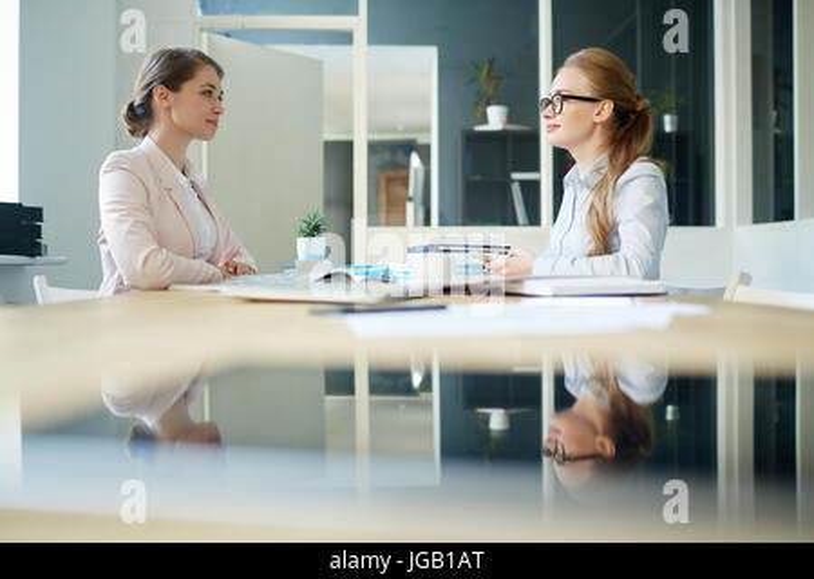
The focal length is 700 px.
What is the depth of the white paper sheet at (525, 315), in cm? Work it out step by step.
Opposite edges: (347, 326), (708, 312)
Real size ≈ 34.3 cm
Size in the image = √((708 - 347)² + (326 - 312)²) = 361 px
Distance from the camera = focal length × real size / size in the image = 700 × 34.3 / 361 = 66.5 cm
